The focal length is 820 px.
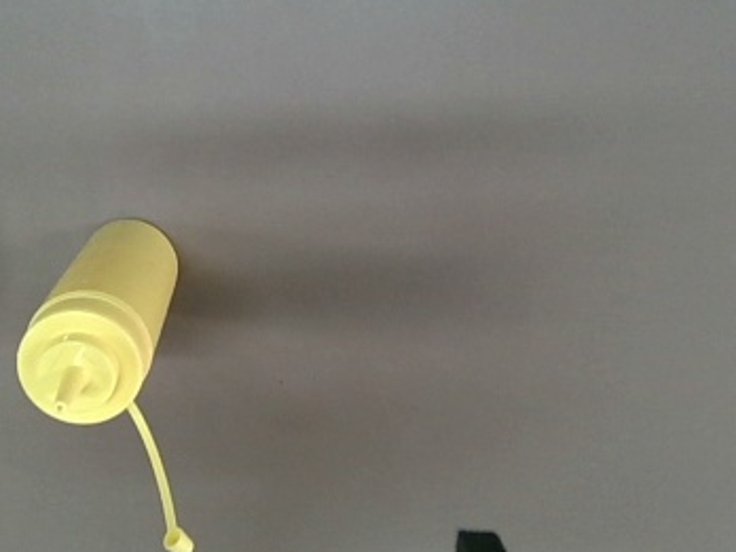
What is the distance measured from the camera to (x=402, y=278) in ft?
1.83

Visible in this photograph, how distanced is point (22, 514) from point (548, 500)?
39.5 centimetres

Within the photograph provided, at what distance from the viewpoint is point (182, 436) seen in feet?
1.93

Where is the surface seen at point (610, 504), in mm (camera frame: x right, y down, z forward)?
(177, 169, 634)

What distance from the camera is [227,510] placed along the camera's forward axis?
611 mm

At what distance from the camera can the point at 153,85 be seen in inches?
19.70

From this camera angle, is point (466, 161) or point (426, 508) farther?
point (426, 508)

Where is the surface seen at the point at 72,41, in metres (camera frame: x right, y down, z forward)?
(-0.183, -0.146, 0.487)

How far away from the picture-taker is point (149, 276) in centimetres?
45.5

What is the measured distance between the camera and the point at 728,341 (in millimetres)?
596

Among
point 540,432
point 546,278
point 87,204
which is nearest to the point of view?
point 87,204

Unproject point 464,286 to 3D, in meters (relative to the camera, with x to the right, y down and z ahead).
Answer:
(0.063, 0.007, 0.564)

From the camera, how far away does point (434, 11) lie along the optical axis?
0.50 metres

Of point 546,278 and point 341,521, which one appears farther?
point 341,521

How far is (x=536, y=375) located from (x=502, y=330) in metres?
0.04

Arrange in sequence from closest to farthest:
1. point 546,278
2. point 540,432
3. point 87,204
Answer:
point 87,204 → point 546,278 → point 540,432

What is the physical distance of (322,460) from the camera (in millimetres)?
602

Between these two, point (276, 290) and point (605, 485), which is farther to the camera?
point (605, 485)

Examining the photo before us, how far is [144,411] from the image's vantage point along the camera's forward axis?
577mm

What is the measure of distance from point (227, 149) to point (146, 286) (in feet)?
0.40

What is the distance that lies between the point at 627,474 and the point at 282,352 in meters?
0.27

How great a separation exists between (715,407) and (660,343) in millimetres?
67

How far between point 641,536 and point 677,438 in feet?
0.28
